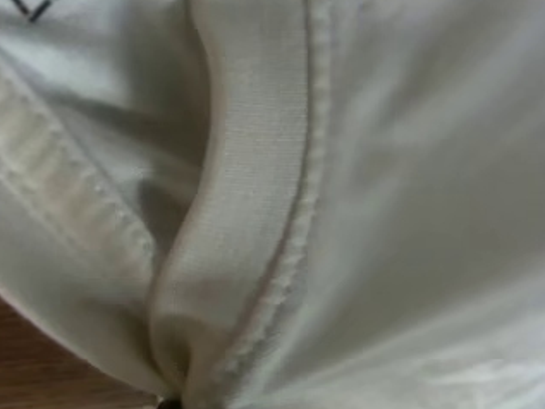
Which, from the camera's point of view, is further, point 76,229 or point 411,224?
point 411,224

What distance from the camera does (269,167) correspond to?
9.4cm

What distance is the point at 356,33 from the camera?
9.4 cm

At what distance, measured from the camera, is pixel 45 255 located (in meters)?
0.082

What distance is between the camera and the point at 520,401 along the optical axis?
0.506 ft

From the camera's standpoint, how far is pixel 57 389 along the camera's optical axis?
0.090m

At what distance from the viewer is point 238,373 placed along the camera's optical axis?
3.91 inches

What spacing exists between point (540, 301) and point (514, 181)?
36 mm

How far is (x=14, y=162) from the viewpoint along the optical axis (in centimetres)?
7.6

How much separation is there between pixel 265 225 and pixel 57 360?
4.2 cm

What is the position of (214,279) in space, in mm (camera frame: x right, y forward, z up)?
(-10, 95, -13)

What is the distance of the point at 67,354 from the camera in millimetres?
89

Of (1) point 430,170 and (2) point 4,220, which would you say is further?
(1) point 430,170

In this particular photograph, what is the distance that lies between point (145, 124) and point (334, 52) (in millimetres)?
32

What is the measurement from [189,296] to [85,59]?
0.138 ft

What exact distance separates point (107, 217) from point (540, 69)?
0.289ft

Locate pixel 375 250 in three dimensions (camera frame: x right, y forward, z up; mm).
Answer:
(20, 114, -9)

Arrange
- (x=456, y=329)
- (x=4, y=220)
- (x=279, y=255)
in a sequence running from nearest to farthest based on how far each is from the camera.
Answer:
(x=4, y=220) < (x=279, y=255) < (x=456, y=329)

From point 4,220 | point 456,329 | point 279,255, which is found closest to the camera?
point 4,220

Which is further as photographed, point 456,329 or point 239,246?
point 456,329

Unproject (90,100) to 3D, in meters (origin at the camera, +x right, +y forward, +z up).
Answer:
(-0.027, 0.079, 0.015)

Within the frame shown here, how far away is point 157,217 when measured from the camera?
3.55 inches

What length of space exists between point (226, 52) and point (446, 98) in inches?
1.78
